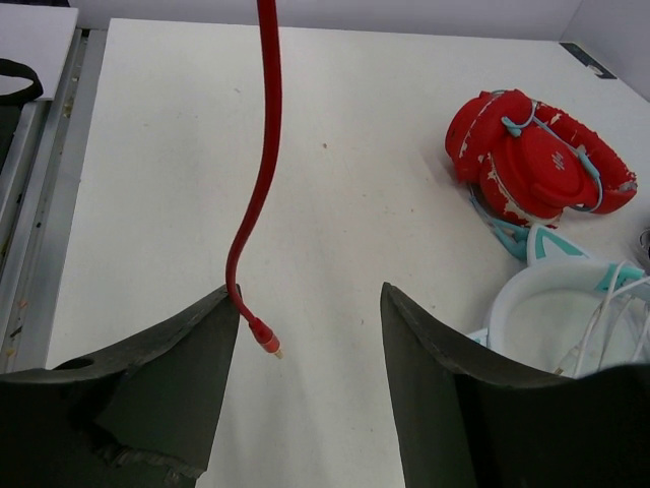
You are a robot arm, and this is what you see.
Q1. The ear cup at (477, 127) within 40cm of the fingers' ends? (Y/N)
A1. Y

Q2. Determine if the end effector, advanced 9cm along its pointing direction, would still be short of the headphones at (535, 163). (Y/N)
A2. Y

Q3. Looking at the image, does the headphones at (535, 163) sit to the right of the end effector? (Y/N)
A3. Y

